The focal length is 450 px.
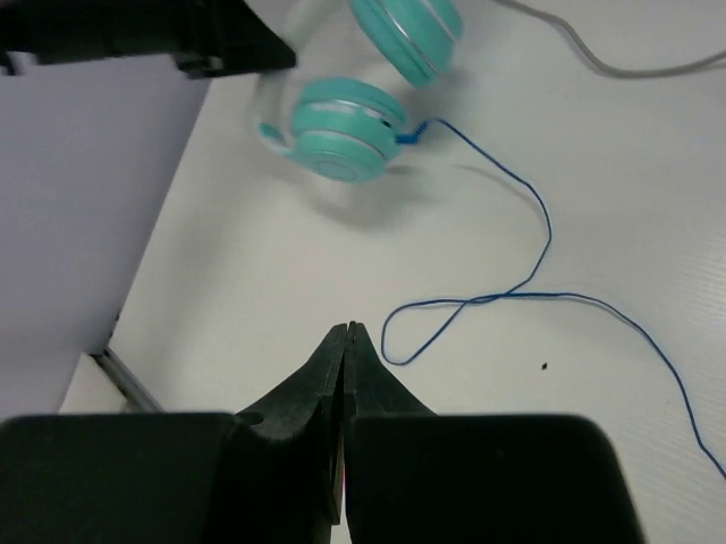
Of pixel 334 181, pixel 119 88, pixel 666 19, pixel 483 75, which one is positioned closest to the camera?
pixel 666 19

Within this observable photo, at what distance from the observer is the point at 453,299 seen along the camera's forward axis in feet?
1.123

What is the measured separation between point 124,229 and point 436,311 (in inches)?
23.23

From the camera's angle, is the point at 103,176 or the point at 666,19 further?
the point at 103,176

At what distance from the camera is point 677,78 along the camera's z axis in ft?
0.924

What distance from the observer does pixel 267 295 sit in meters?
0.478

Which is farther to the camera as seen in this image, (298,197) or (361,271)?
(298,197)

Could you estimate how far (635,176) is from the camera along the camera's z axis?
0.283m

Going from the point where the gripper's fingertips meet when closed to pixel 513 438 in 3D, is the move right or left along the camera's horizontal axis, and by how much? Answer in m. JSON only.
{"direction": "right", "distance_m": 0.016}

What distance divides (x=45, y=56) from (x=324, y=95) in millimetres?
188

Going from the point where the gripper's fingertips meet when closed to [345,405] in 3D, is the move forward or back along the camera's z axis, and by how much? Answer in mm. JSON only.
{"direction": "back", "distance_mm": 66}

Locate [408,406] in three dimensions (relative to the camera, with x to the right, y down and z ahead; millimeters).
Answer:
(8, 24, 81)

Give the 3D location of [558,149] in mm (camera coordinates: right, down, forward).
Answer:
(139, -91, 319)

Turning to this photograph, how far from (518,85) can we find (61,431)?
0.385m

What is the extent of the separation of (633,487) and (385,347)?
0.628ft

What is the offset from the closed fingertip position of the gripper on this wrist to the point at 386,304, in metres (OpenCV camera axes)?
(0.023, 0.005, 0.231)

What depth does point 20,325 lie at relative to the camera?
2.172 ft

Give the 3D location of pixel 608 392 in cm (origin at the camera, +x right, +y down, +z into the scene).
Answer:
(14.4, 7.0, 26.4)

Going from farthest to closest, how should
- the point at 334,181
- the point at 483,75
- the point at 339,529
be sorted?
1. the point at 334,181
2. the point at 483,75
3. the point at 339,529

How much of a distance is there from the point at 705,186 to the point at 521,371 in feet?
0.508

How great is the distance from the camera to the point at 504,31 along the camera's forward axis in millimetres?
372

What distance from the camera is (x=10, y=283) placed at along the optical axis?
638mm

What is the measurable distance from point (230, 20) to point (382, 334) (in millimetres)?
284

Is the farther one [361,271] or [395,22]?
[361,271]

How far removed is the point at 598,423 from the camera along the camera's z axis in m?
0.263

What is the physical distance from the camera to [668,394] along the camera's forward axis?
24.6cm

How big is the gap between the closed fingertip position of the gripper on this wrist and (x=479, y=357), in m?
0.194
